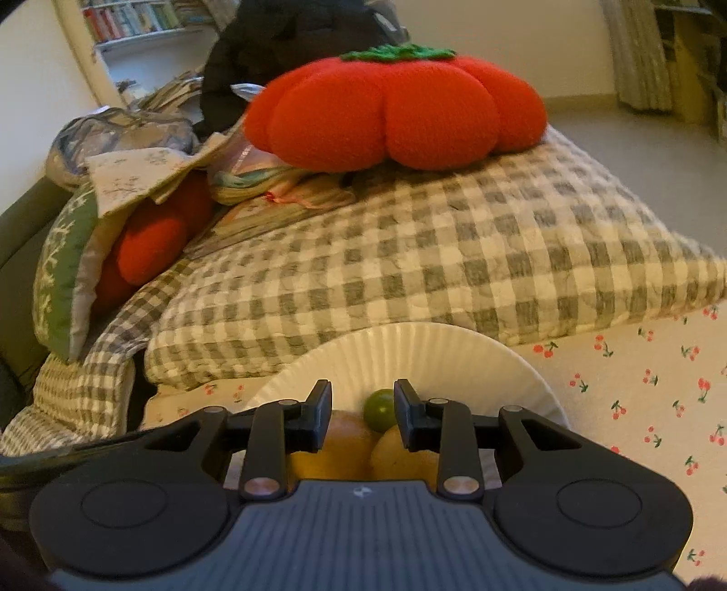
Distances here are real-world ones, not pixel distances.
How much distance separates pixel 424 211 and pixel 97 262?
467mm

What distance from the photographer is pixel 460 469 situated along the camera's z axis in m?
0.06

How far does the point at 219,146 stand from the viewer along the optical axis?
1.411 feet

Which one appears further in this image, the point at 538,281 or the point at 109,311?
the point at 109,311

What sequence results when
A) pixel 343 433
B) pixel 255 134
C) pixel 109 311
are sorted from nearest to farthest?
pixel 343 433
pixel 255 134
pixel 109 311

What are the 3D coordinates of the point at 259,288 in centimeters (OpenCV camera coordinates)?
(-9.2, -1.8, 29.5)

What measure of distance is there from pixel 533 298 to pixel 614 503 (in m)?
0.19

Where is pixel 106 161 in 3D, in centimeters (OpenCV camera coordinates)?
(-42.0, -24.4, 40.0)

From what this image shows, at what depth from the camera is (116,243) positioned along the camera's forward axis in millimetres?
429

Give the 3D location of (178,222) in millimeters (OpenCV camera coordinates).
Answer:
(-293, -139, 476)

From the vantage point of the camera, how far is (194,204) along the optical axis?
1.631 feet

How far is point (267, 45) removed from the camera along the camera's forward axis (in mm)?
776

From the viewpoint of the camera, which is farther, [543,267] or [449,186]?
[449,186]

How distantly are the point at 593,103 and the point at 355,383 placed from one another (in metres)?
2.33

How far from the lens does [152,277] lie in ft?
1.56

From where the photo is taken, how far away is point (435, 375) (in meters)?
0.20

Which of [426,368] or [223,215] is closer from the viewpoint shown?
[426,368]

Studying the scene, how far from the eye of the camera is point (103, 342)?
350mm

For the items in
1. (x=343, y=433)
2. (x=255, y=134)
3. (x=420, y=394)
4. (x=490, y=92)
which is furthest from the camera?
(x=255, y=134)

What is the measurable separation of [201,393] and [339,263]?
7.83 inches

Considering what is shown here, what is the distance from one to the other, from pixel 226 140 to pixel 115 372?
36.2 cm

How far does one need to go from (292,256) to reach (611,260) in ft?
0.88

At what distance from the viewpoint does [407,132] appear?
26.8 centimetres
